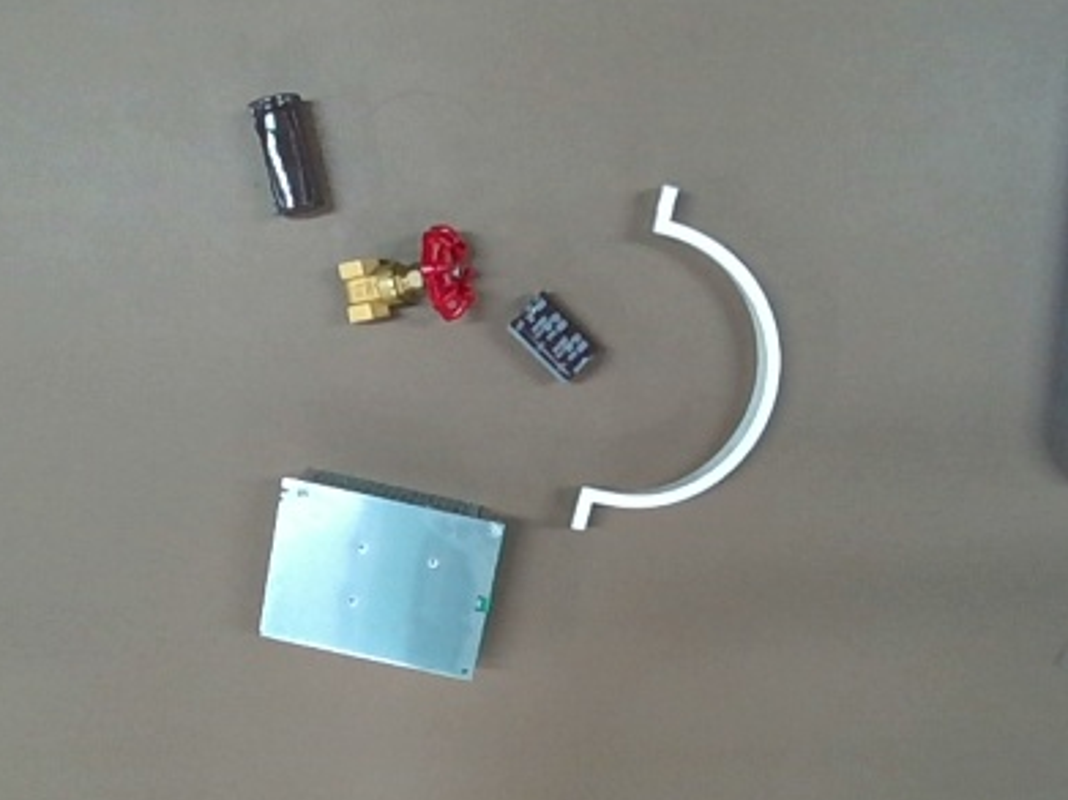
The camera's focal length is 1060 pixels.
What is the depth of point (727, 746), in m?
0.663
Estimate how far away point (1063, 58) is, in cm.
56.4
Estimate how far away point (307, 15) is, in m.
0.586
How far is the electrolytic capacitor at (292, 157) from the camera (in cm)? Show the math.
True size ≈ 6.6 cm
Edge pixels: (277, 93), (307, 215)
Size in the image = sqrt((307 - 277)^2 + (215 - 93)^2) = 126 px
Distance from the camera = focal length * true size / size in the image = 1060 * 6.6 / 126 = 55.5 cm
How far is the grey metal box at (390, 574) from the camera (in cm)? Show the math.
True size ≈ 12.9 cm
Edge pixels: (273, 550), (489, 596)
Size in the image = sqrt((489 - 273)^2 + (596 - 550)^2) = 221 px
Distance from the camera = focal length * true size / size in the image = 1060 * 12.9 / 221 = 61.9 cm
